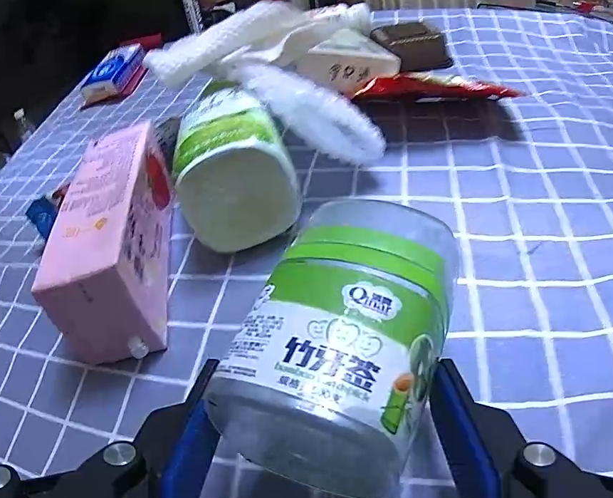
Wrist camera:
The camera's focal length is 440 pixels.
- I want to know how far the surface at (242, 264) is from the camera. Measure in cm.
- 19.6 cm.
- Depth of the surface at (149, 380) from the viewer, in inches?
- 6.2 in.
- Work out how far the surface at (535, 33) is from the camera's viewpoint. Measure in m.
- 0.357 m.
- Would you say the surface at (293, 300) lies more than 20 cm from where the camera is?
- No.
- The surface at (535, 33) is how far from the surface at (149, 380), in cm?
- 44.0 cm.
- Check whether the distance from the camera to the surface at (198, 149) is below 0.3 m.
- Yes.
